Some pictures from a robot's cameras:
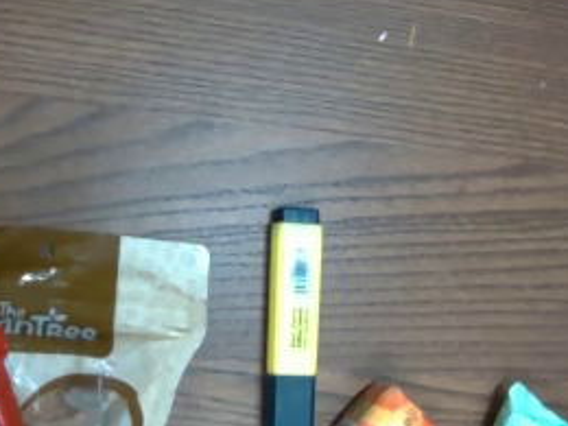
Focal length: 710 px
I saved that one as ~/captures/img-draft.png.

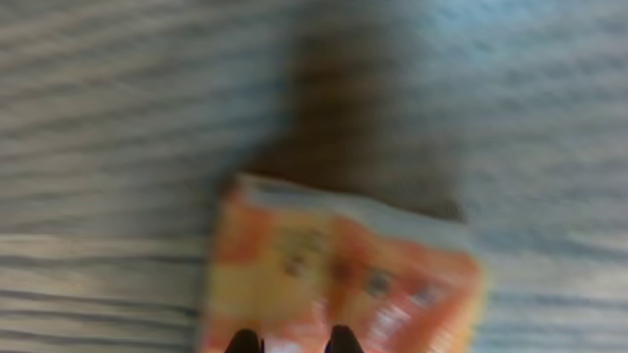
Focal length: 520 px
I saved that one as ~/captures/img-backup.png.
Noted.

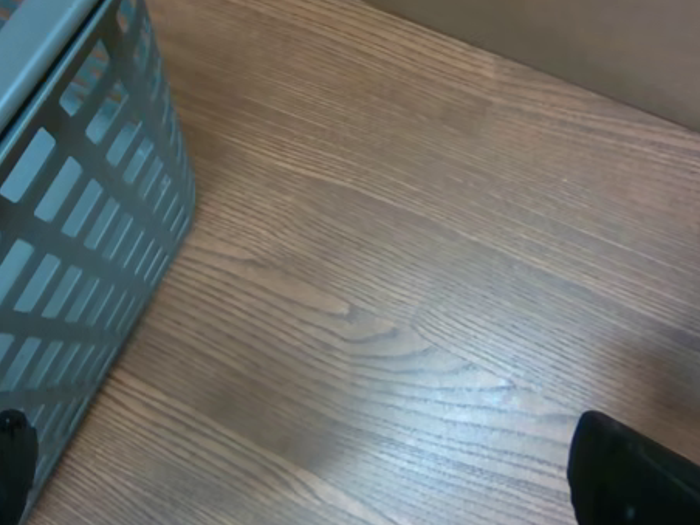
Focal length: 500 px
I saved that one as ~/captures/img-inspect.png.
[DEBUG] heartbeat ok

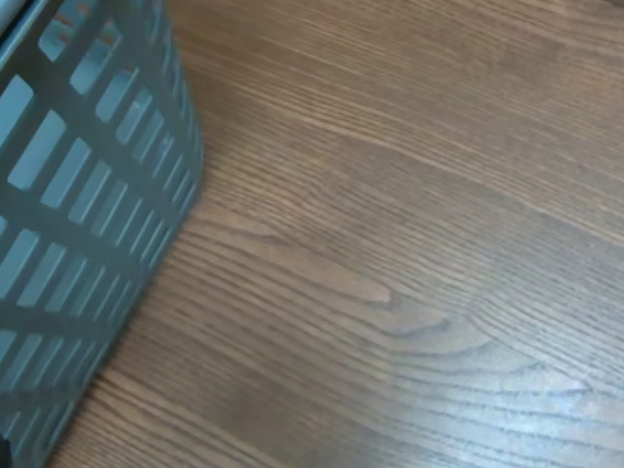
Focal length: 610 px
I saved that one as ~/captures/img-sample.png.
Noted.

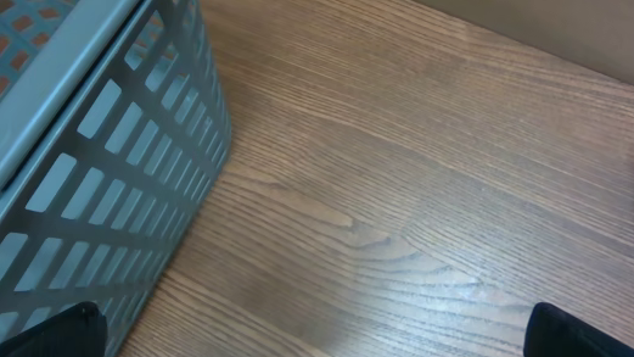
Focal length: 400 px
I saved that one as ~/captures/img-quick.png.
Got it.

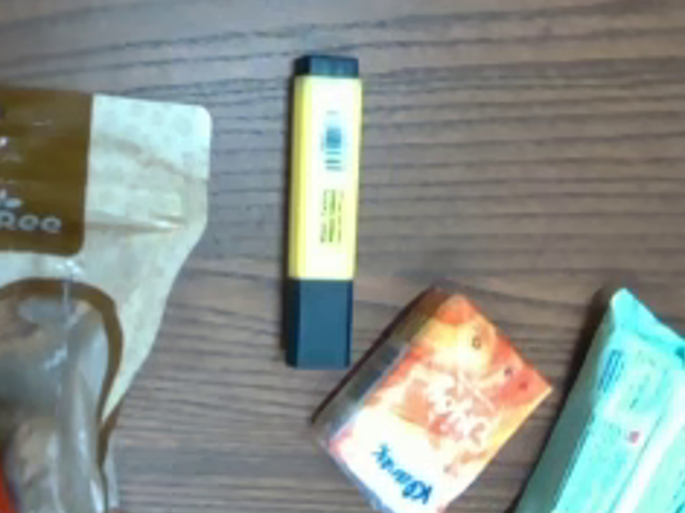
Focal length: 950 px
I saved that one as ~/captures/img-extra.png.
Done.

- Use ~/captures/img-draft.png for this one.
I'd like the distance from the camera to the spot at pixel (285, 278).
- Its depth is about 35.0 cm.
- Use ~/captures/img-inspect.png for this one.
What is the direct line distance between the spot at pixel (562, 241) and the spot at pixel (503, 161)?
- Roughly 8.0 cm in a straight line.
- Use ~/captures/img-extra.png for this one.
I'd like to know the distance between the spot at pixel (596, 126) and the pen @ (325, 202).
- Estimated: 12.3 cm.
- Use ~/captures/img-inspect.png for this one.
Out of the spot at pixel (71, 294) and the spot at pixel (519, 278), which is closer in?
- The spot at pixel (71, 294) is the nearer one.
